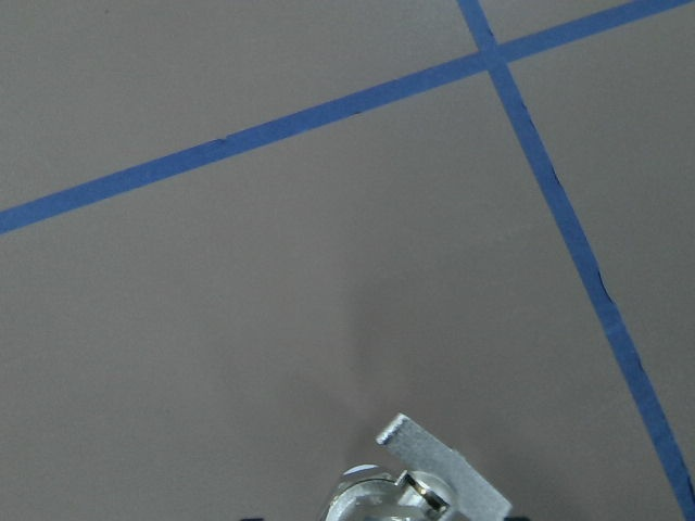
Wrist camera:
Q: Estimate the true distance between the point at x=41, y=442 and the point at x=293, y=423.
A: 11.0 centimeters
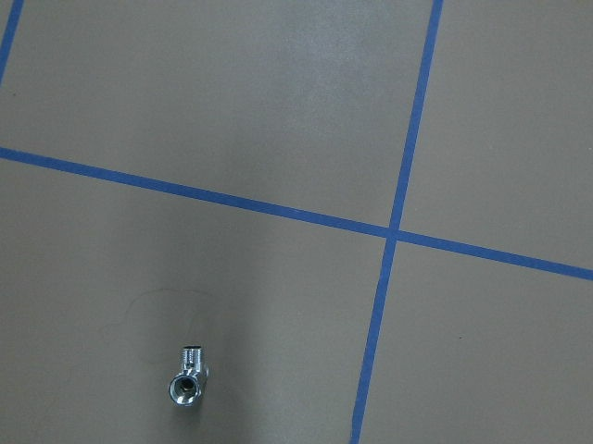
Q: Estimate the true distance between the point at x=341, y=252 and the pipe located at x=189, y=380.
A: 18.0 centimeters
